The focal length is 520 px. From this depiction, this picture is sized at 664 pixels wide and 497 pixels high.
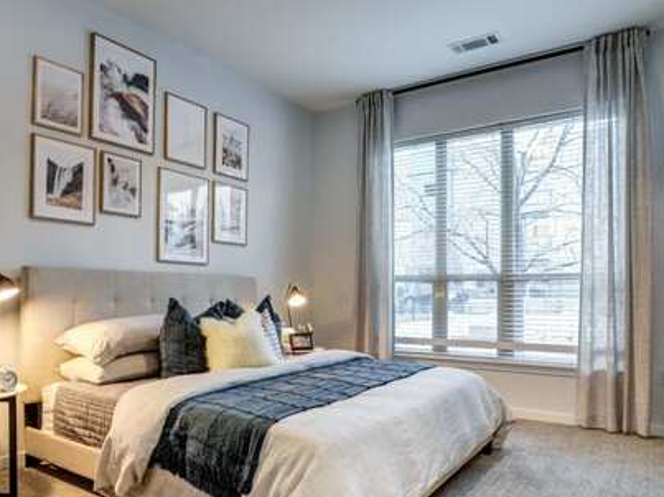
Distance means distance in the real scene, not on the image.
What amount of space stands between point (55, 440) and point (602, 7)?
425 centimetres

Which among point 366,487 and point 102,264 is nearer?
point 366,487

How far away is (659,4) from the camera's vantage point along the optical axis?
363 centimetres

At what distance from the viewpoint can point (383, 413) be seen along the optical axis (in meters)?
2.12

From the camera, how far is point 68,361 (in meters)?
2.87

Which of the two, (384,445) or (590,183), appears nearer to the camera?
(384,445)

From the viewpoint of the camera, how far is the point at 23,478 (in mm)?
2586

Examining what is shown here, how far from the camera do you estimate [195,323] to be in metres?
2.89

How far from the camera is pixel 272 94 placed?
4951 mm

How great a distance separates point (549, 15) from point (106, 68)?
9.78ft

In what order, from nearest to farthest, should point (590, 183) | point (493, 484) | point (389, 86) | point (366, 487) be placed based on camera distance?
point (366, 487), point (493, 484), point (590, 183), point (389, 86)

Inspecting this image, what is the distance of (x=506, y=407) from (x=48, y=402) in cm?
273

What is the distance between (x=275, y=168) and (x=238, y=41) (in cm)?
126

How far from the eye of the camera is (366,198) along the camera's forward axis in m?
4.92

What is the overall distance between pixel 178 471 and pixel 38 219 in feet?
6.00

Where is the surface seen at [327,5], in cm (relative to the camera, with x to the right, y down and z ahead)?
(-5, -157, 352)

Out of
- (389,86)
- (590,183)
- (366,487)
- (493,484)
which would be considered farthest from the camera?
(389,86)

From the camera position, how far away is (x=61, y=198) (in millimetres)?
3105

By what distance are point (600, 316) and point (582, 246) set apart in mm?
532

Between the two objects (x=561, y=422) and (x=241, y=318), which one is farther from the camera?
(x=561, y=422)

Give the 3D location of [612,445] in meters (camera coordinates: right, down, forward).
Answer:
(1.84, 1.31, 3.49)

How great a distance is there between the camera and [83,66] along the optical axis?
330cm

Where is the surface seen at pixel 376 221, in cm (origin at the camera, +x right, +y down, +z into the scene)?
(39, -24, 485)
